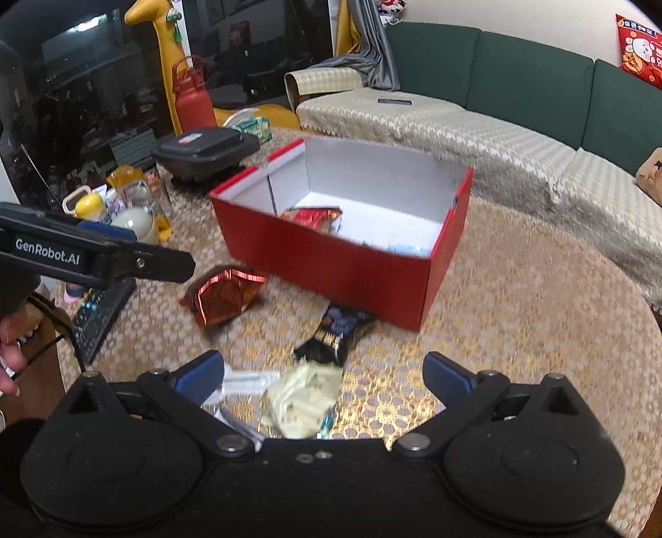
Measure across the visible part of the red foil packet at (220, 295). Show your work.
Physical size ≈ 8.5 cm
Endpoints: (193, 317), (253, 269)
Size in the image = √((253 - 193)² + (317 - 269)²) = 77 px
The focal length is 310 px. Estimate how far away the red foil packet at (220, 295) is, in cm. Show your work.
Depth = focal length × physical size / size in the image = 310 × 8.5 / 77 = 34.2 cm
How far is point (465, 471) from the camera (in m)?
0.04
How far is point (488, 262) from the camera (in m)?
0.38
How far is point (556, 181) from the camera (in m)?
0.70
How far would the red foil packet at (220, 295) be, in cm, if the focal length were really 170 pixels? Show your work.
Depth = focal length × physical size / size in the image = 170 × 8.5 / 77 = 18.8 cm
